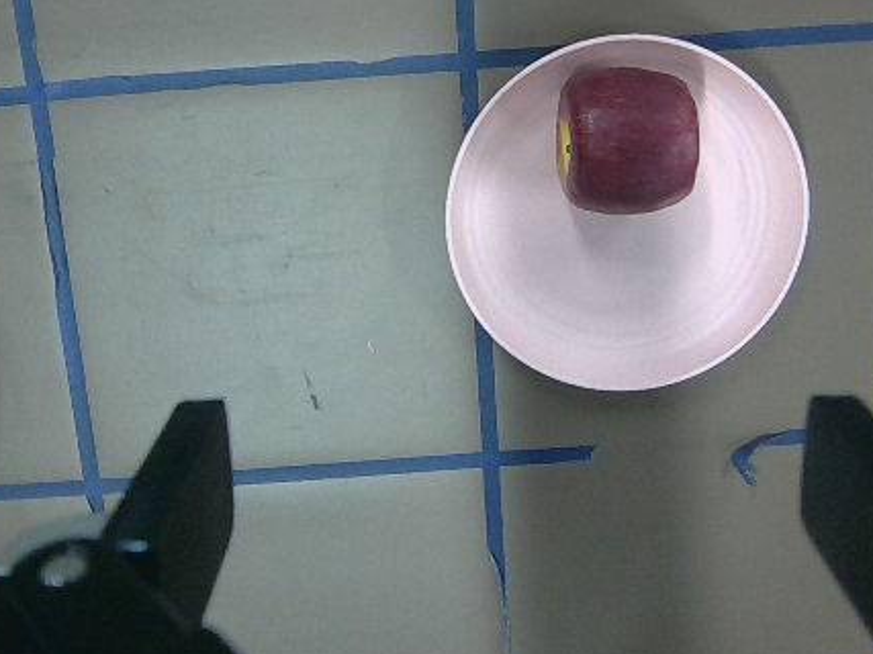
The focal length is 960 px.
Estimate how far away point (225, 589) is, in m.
0.59
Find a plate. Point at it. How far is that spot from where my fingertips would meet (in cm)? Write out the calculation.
Where the fingertips would meet: at (514, 420), depth ≈ 15.9 cm
Plate: at (608, 303), depth ≈ 55.0 cm
Ahead = object depth - fingertip depth = 55.0 - 15.9 = 39.1 cm
Right of the fingertips ≈ 8.2 cm
Down from the fingertips ≈ 2.7 cm
Distance = sqrt(ahead^2 + right^2 + down^2) = sqrt(39.1^2 + 8.2^2 + 2.7^2) = 40.0 cm
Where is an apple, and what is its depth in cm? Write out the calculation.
Location: (626, 119)
Opposite edges: (627, 66), (627, 213)
Apparent span = 213 - 66 = 147 px
Real span ≈ 7.4 cm
Depth = focal length * real span / apparent span = 960 * 7.4 / 147 = 48.3 cm
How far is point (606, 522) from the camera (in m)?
0.58
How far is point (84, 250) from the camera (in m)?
0.55
